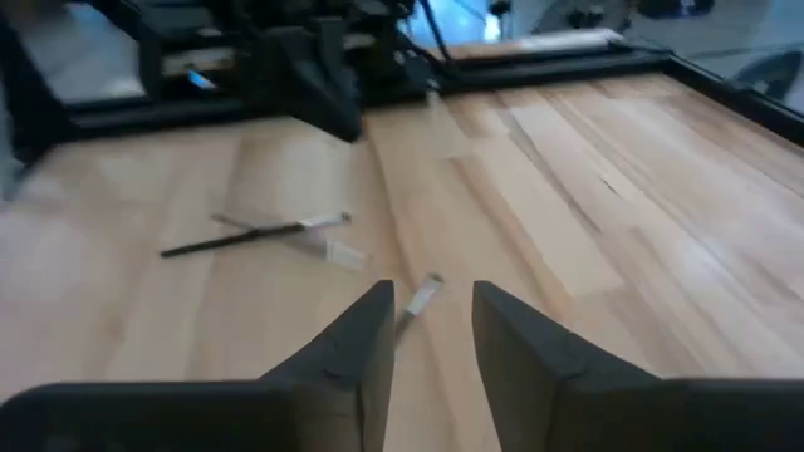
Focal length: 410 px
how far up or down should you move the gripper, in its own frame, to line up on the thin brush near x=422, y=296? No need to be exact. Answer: 0.08 m down
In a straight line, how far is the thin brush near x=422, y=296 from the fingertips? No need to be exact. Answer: 0.16 m
